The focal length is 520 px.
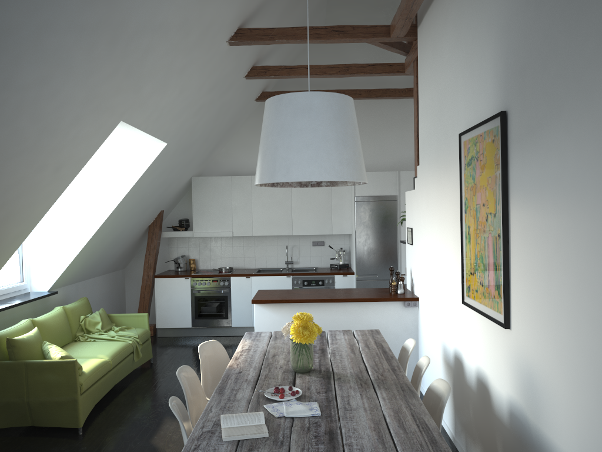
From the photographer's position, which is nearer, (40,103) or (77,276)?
(40,103)

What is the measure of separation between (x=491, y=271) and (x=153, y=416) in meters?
3.23

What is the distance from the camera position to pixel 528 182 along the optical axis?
2569 mm

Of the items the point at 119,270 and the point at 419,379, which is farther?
the point at 119,270

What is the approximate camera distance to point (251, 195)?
784 centimetres

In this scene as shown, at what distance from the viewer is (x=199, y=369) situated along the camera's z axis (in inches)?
238

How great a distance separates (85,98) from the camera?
3.65 metres

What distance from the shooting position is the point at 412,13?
14.9 ft

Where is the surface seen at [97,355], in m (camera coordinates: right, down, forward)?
(-1.97, 1.25, 5.06)

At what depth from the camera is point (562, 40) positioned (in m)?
2.20

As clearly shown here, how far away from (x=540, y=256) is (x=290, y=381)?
5.15ft

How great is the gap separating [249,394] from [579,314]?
5.59 feet

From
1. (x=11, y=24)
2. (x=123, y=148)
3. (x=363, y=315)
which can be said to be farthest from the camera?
(x=123, y=148)

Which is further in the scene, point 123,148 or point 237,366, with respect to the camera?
point 123,148

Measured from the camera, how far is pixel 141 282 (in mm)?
8360

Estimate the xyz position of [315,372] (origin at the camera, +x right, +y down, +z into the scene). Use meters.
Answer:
(0.09, 0.91, 3.24)

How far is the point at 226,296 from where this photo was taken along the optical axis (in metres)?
7.60

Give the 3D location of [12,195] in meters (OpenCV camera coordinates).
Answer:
(-2.06, -0.22, 3.73)

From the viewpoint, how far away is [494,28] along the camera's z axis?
2987 mm

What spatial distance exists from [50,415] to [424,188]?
12.5 ft

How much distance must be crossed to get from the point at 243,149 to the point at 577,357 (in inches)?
265

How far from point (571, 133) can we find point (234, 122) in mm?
6070

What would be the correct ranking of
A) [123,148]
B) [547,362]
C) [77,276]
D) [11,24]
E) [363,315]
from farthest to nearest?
[77,276] → [123,148] → [363,315] → [11,24] → [547,362]
